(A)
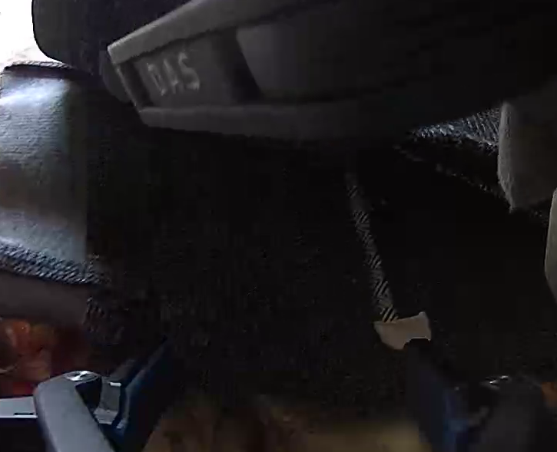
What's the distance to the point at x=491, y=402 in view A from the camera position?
3.6 inches, roughly.
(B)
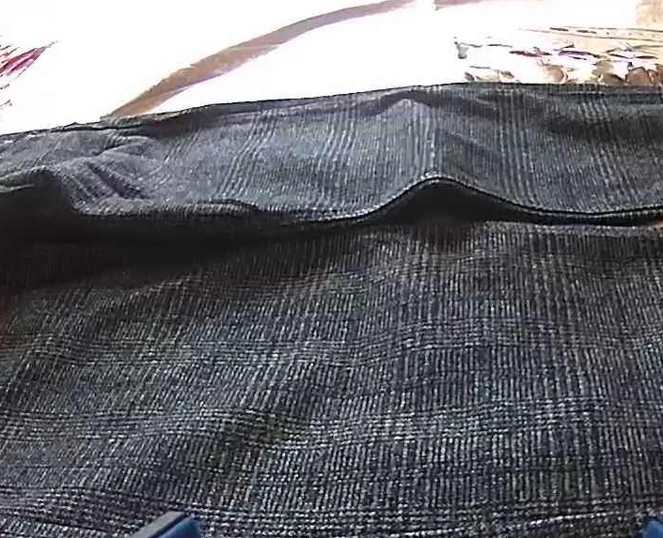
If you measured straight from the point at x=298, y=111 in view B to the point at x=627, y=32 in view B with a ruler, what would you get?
It's about 12.8 inches.
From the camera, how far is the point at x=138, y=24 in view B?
Around 29.9 inches.
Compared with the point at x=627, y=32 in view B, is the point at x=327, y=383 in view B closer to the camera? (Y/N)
Y.
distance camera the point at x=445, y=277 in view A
It's roughly 6.3 inches from the lens.
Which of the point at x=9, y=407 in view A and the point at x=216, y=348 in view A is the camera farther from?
Looks like the point at x=216, y=348 in view A.
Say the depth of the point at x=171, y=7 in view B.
About 32.0 inches from the camera.
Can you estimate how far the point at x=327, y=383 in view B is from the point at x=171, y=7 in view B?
~27.2 inches
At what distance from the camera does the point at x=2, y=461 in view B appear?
About 9.8 inches from the camera.
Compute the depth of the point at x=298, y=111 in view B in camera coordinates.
18.7 inches or so.
